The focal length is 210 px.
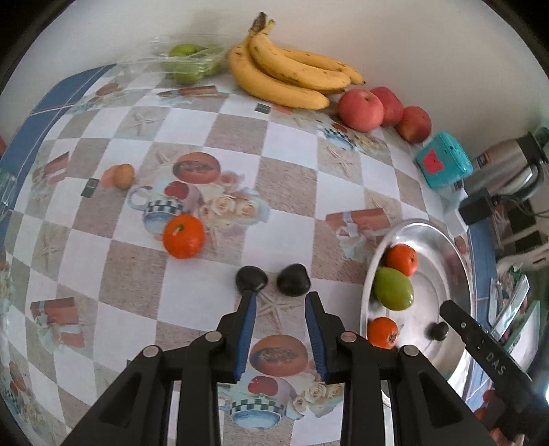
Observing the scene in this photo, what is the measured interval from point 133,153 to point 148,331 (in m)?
0.195

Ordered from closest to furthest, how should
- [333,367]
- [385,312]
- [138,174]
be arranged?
[333,367] < [138,174] < [385,312]

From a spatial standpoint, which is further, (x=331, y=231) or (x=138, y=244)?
(x=331, y=231)

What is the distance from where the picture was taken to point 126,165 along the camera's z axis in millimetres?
163

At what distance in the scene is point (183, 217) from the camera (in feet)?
0.528

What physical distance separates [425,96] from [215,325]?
55.3cm

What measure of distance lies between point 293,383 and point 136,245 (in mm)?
195

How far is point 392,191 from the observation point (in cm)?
26.5

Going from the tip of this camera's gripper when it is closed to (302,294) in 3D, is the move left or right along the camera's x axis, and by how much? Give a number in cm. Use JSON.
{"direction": "right", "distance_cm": 2.1}

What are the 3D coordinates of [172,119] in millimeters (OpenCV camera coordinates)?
(-135, -156, 212)

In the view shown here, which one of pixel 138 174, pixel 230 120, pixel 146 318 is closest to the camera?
pixel 146 318

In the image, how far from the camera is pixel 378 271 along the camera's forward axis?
0.197 m

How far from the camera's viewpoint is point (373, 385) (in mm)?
51

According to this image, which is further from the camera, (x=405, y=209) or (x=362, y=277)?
(x=405, y=209)

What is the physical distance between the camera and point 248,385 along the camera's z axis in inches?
6.02

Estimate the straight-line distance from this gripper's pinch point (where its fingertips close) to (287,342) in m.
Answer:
0.072

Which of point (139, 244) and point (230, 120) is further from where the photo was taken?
point (230, 120)

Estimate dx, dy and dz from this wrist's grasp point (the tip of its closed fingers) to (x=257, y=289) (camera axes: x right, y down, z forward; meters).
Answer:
(-0.016, 0.004, 0.037)

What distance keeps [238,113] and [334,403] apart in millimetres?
360

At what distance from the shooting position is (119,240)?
6.39 inches

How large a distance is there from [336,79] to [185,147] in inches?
9.11

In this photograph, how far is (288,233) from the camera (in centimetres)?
20.6

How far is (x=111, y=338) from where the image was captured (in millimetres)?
132

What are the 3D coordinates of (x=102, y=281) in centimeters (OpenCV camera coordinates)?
(-16.6, 3.8, 14.6)

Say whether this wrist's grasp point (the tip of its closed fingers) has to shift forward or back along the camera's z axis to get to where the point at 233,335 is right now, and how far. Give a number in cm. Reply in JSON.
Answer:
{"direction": "back", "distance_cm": 4.8}

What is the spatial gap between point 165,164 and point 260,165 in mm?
107

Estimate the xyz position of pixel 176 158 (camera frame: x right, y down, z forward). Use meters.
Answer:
(-0.112, -0.092, 0.201)
